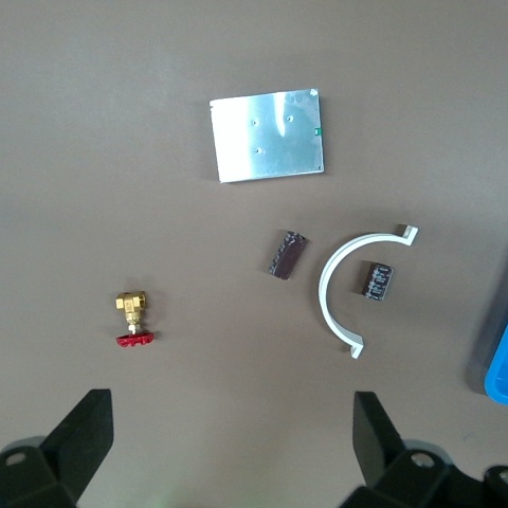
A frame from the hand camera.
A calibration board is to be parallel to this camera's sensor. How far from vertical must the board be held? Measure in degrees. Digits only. 77
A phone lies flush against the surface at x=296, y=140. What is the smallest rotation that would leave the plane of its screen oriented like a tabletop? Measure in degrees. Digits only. 1
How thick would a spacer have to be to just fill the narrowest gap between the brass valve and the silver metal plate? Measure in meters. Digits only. 0.20
